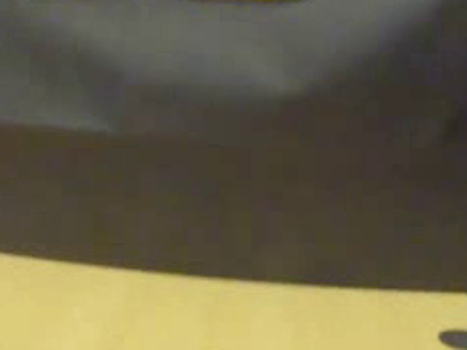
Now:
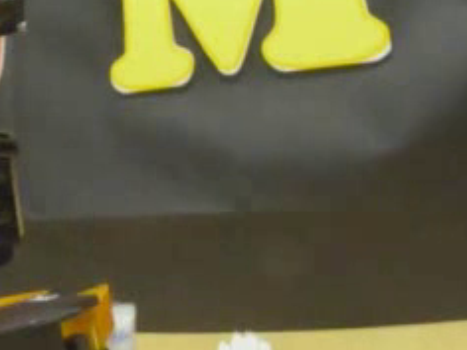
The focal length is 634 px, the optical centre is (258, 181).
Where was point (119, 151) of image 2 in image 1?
[4, 52]
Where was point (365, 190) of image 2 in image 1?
[253, 133]
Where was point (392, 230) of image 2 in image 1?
[275, 180]
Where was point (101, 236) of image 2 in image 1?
out of view
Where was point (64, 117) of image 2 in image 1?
out of view
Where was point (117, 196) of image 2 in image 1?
out of view
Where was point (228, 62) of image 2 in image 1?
out of view
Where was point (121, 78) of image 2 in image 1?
out of view
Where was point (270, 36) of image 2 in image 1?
out of view
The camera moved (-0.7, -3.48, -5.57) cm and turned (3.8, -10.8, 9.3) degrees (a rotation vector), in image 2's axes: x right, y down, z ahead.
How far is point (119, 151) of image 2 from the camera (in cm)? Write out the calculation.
In image 1: (4, 52)
Lens distortion: too large to triangulate
Estimated depth ≈ 81.3 cm
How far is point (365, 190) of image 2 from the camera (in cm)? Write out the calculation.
In image 1: (253, 133)
Lens distortion: too large to triangulate
Estimated depth ≈ 73.7 cm
